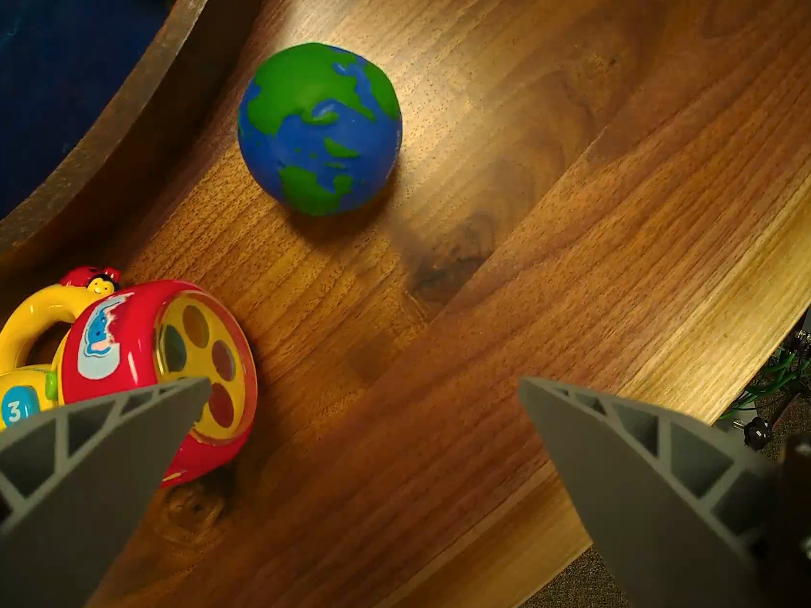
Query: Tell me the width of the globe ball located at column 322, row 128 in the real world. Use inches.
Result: 2.4 inches.
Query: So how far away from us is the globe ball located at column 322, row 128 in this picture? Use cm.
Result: 15.5 centimeters.
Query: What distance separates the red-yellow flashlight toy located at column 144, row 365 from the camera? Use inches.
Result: 5.8 inches.
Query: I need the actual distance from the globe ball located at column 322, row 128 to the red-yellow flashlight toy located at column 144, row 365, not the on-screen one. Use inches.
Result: 3.8 inches.
